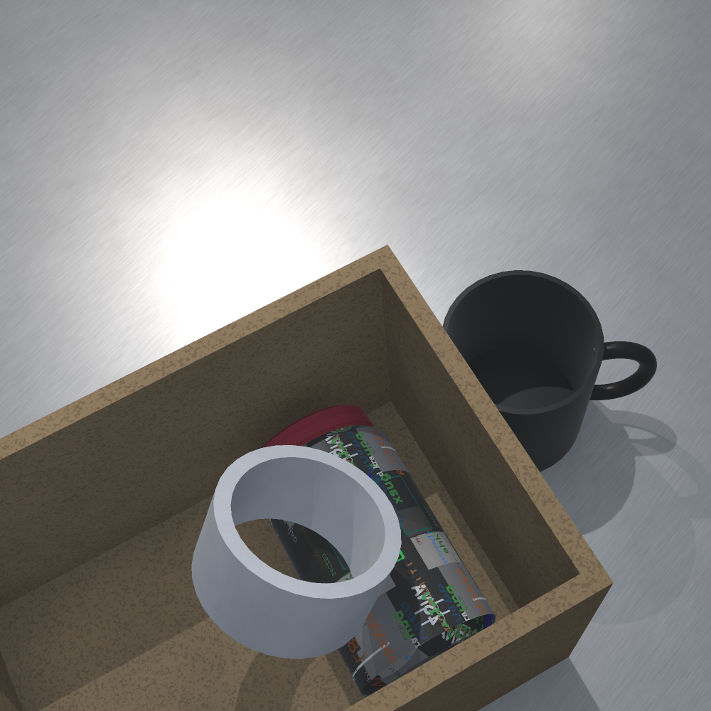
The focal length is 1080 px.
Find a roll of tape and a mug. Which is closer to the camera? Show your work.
Roll of tape: pixel (276, 597), depth ≈ 47.8 cm
Mug: pixel (540, 356), depth ≈ 70.0 cm
Compare the depths: 47.8 < 70.0
Closer to the camera: roll of tape
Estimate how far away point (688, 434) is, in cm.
67.4
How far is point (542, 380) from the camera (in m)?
0.692
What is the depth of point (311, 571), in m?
0.582
